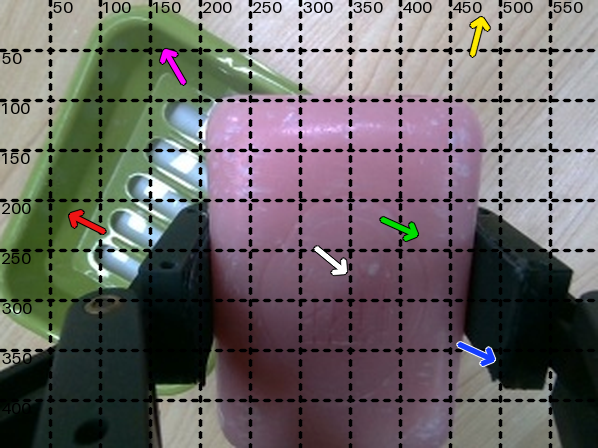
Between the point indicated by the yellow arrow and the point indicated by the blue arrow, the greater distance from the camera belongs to the point indicated by the yellow arrow.
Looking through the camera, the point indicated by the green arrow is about 7 centimeters away.
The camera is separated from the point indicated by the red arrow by 17 centimeters.
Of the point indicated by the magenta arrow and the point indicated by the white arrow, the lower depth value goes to the point indicated by the white arrow.
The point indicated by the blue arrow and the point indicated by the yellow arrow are 14 centimeters apart.
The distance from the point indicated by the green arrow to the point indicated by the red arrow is 15 centimeters.
